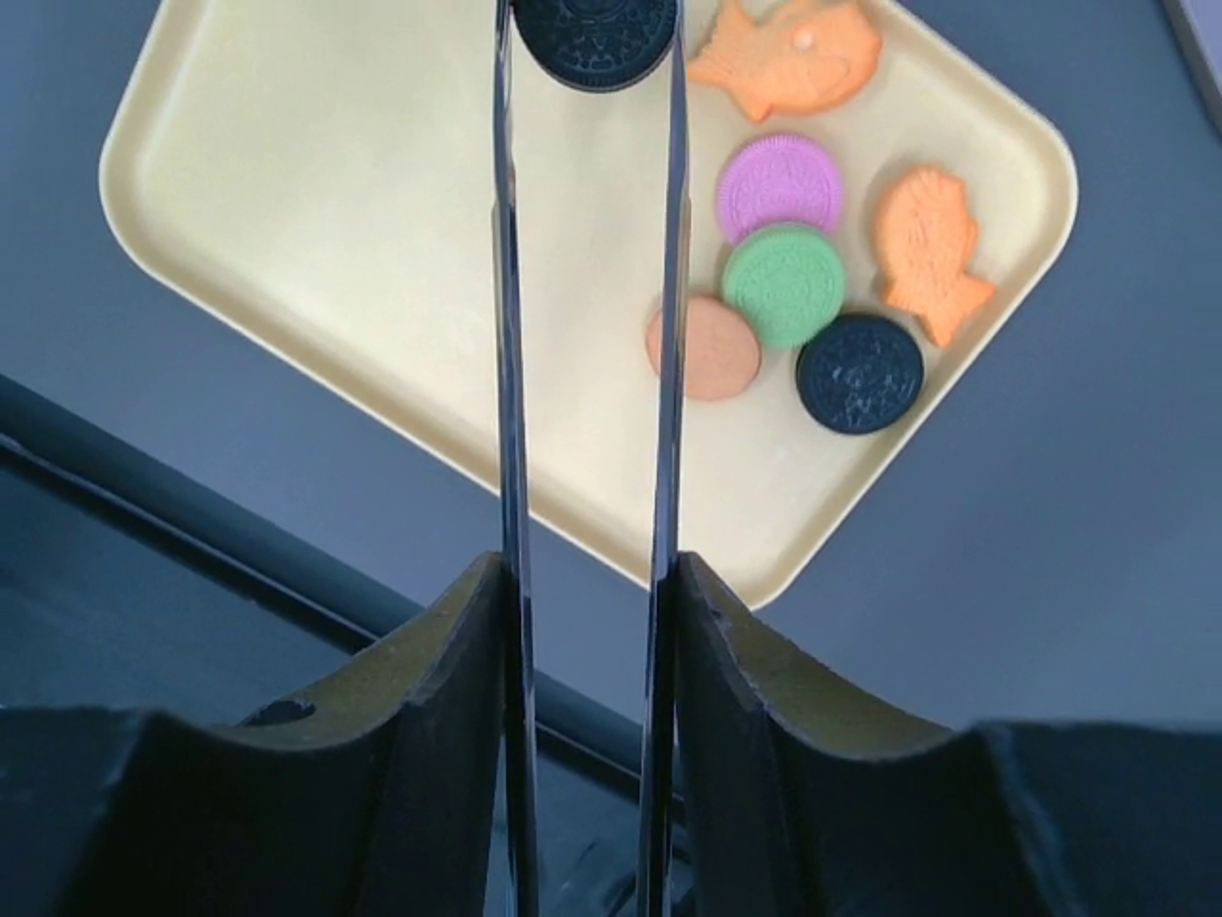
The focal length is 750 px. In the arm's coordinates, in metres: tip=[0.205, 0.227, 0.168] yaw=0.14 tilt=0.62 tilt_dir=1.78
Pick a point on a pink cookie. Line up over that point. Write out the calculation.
Pink cookie: at (783, 180)
Spot straight below the gripper: (616, 418)
Error right in the picture: about 0.058 m
Error up in the picture: about 0.090 m
Picture right, in the arm's axes = (cos(yaw), sin(yaw)) = (cos(0.14), sin(0.14)) = (0.990, 0.140)
Picture up, in the arm's axes = (-sin(yaw), cos(yaw)) = (-0.140, 0.990)
Move = error right * picture right + error up * picture up = 0.058 * (0.990, 0.140) + 0.090 * (-0.140, 0.990) = (0.045, 0.097) m
Goal = tip + move = (0.205, 0.227) + (0.045, 0.097) = (0.250, 0.324) m
Length of the move = sqrt(0.045^2 + 0.097^2) = 0.107 m
Lined up before moving (within 0.02 m)? 0.107 >= 0.02, so no
